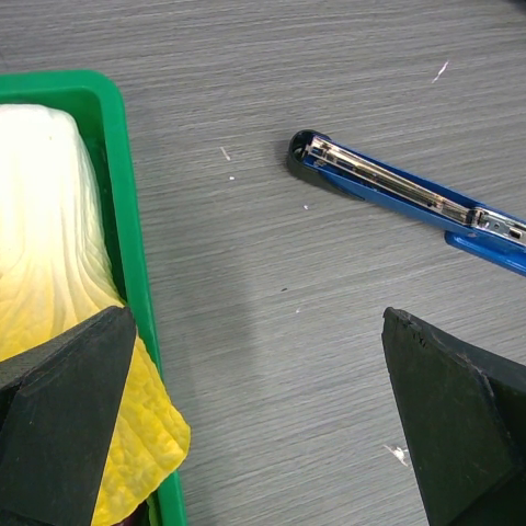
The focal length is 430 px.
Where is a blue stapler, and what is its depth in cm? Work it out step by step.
Location: (504, 240)
Edges: (445, 233), (461, 194)
Apparent size = sqrt((461 - 445)^2 + (233 - 194)^2) = 42 px
Physical size: about 2.9 cm
Distance from the camera = focal length * physical size / apparent size = 430 * 2.9 / 42 = 29.7 cm
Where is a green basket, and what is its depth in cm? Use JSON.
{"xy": [83, 93], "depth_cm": 22.3}
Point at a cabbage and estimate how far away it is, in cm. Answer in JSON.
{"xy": [25, 240], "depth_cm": 19.5}
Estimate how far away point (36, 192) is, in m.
0.202
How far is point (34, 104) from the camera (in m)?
0.216
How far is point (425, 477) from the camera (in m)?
0.112
